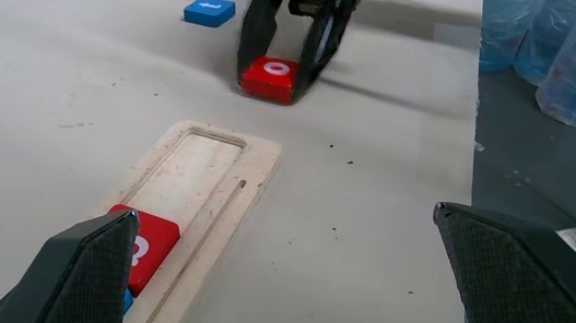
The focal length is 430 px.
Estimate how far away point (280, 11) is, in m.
0.34
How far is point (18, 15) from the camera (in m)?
0.33
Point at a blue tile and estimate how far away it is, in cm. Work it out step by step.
Position in the image: (208, 11)
Edge pixels: (185, 8), (233, 15)
Size in pixels = √((233 − 185)² + (15 − 8)²) = 49 px
Actual size ≈ 3.6 cm
Depth = focal length × actual size ÷ size in pixels = 430 × 3.6 ÷ 49 = 31.6 cm
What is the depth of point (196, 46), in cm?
29.6
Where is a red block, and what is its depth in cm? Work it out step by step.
Position in the image: (268, 80)
Edge pixels: (246, 72), (293, 84)
Size in pixels = √((293 − 246)² + (84 − 72)²) = 49 px
Actual size ≈ 2.9 cm
Depth = focal length × actual size ÷ size in pixels = 430 × 2.9 ÷ 49 = 25.4 cm
